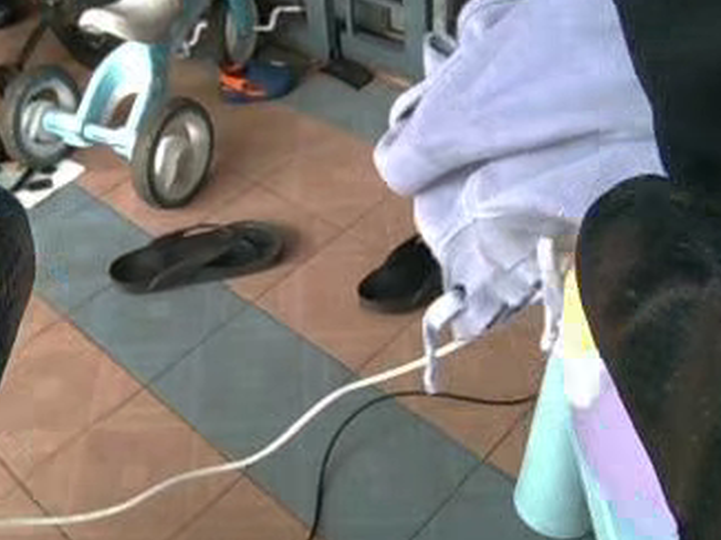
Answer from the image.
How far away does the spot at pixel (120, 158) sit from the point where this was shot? 1384 mm
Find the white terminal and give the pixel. I can't see the white terminal here.
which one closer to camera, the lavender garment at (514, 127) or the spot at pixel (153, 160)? the lavender garment at (514, 127)
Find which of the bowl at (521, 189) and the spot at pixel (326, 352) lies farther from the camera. I can't spot any bowl.
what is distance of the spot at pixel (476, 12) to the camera 432 mm
